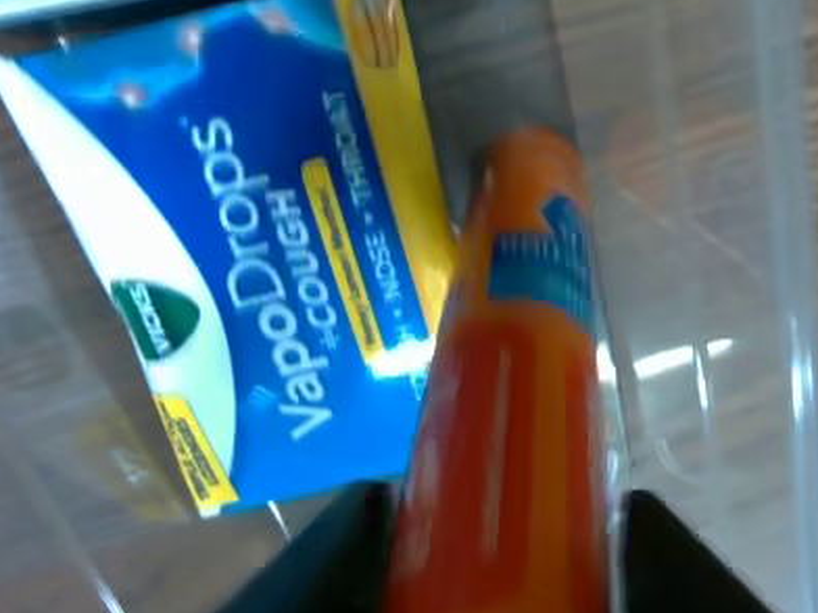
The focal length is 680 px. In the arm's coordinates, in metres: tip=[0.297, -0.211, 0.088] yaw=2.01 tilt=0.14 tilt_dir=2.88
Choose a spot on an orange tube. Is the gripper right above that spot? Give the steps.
Orange tube: pixel (520, 443)
Where the gripper would land: (465, 280)
Gap right in the image ≈ 0.003 m
Gap up in the image ≈ 0.016 m (as if seen from straight overhead; perspective puts the point's pixel below the landing spot)
Image right, in the arm's axes = (cos(yaw), sin(yaw)) = (cos(2.01), sin(2.01)) = (-0.425, 0.905)
Image up, in the arm's axes = (-sin(yaw), cos(yaw)) = (-0.905, -0.425)
Move = gap right · image right + gap up · image up = 0.003 · (-0.425, 0.905) + 0.016 · (-0.905, -0.425) = (-0.016, -0.004) m
New position = tip + move = (0.297, -0.211) + (-0.016, -0.004) = (0.281, -0.215) m
Length of the move = √((-0.016)² + (-0.004)²) = 0.016 m
Lined up (within 0.02 m)? 0.016 < 0.02, so yes
